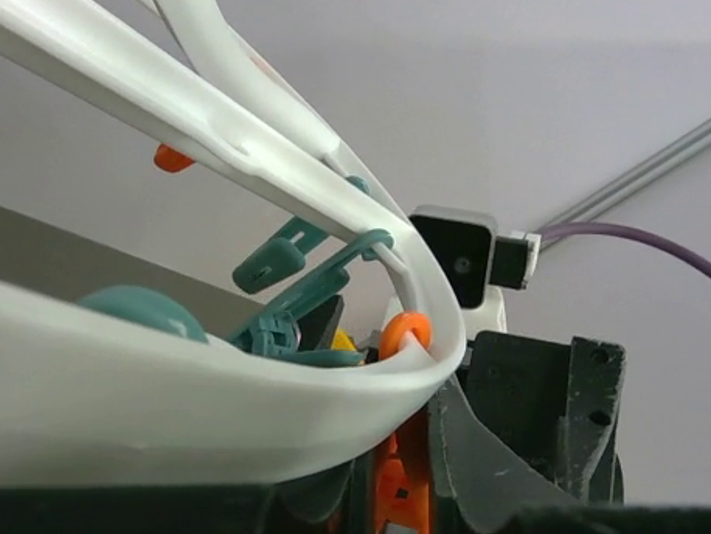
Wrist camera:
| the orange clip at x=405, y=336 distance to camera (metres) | 0.131 |
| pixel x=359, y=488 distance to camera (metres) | 0.088 |
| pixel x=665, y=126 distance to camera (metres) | 0.898 |
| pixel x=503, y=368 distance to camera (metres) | 0.248 |
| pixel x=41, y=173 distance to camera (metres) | 0.675 |
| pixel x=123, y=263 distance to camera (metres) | 0.786 |
